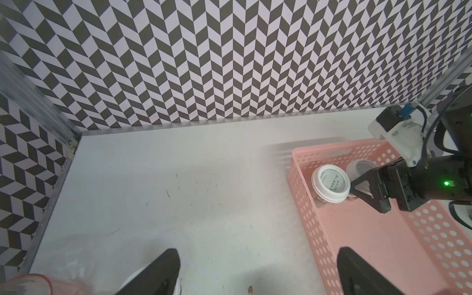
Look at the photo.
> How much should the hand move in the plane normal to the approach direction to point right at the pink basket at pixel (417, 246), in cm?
Right by 35.0 centimeters / down by 22.2 centimeters
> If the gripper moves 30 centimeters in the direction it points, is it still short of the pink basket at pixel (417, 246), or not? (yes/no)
No
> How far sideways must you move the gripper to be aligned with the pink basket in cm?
Right by 35.0 centimeters
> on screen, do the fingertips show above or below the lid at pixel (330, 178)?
Below
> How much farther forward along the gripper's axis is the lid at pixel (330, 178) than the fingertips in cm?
20.9 centimeters
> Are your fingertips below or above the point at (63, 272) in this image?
Above
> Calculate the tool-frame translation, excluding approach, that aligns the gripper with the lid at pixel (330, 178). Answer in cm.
Right by 15.9 centimeters / down by 9.4 centimeters
